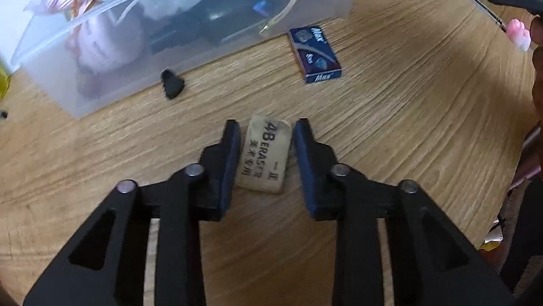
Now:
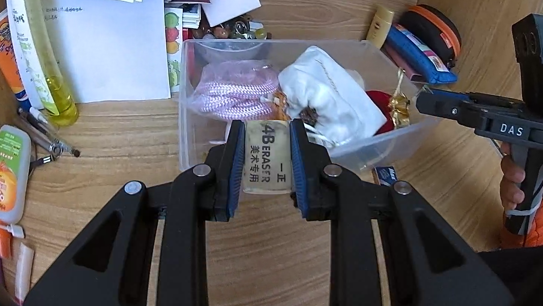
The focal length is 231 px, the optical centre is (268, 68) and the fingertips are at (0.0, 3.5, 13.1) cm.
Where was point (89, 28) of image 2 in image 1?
out of view
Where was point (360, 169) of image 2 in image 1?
[258, 34]
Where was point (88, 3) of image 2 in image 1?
out of view
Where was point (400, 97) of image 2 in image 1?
out of view
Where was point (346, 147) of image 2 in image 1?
out of view
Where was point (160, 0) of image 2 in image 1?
out of view
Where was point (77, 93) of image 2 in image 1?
[6, 66]
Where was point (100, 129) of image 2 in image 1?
[21, 86]
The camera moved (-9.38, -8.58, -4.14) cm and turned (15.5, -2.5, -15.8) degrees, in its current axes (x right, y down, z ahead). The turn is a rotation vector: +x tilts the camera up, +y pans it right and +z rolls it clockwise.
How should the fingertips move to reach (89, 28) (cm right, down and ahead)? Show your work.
Same point in image 1: out of view, so can't triangulate
Depth by eye ≈ 18.5 cm
Right of the camera ≈ -18.7 cm
Down from the camera ≈ -4.2 cm
From the fingertips = (right, down, depth) − fingertips = (-18.7, -4.2, 18.5) − (0.0, 3.5, 13.1) = (-18.7, -7.7, 5.4) cm
If I closed now, would that point be between the fingertips? no
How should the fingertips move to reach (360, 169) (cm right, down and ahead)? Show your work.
Same point in image 1: (258, 34)
Lens distortion: too large to triangulate
Depth by eye ≈ 20.9 cm
Right of the camera ≈ 9.4 cm
Down from the camera ≈ 10.4 cm
From the fingertips = (right, down, depth) − fingertips = (9.4, 10.4, 20.9) − (0.0, 3.5, 13.1) = (9.4, 6.9, 7.8) cm
If I closed now, would that point be between the fingertips? no
